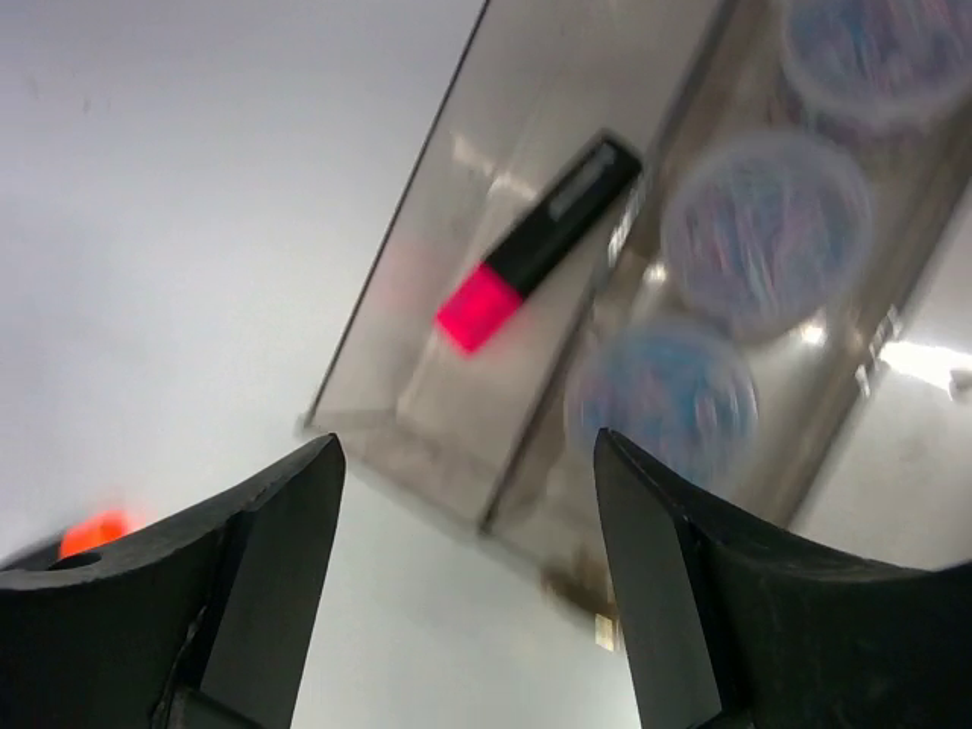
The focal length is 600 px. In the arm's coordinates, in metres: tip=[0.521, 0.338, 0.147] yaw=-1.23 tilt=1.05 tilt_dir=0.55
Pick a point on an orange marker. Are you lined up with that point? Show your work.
Orange marker: at (110, 524)
Where the gripper would land if it went straight down: (566, 449)
Error right in the picture ≈ -0.261 m
Error up in the picture ≈ -0.038 m
Picture right, in the arm's axes = (cos(yaw), sin(yaw)) = (cos(-1.23), sin(-1.23)) = (0.334, -0.942)
Picture up, in the arm's axes = (-sin(yaw), cos(yaw)) = (0.942, 0.334)
Move = error right · picture right + error up · picture up = -0.261 · (0.334, -0.942) + (-0.038) · (0.942, 0.334) = (-0.123, 0.233) m
Goal = tip + move = (0.521, 0.338) + (-0.123, 0.233) = (0.398, 0.571) m
Distance to move = √((-0.123)² + 0.233²) = 0.263 m
Lined up (within 0.02 m)? 0.263 ≥ 0.02, so no
